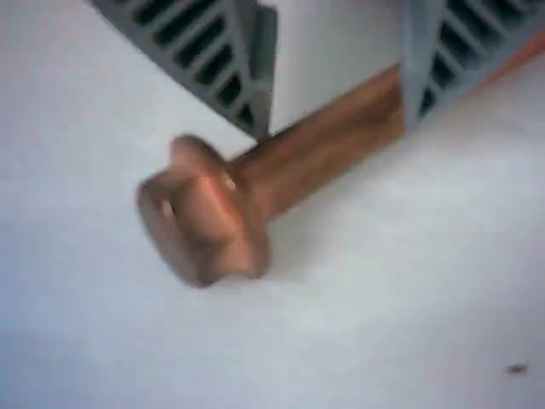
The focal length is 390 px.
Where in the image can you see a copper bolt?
(213, 213)

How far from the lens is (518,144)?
0.14 m

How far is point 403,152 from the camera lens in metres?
0.14
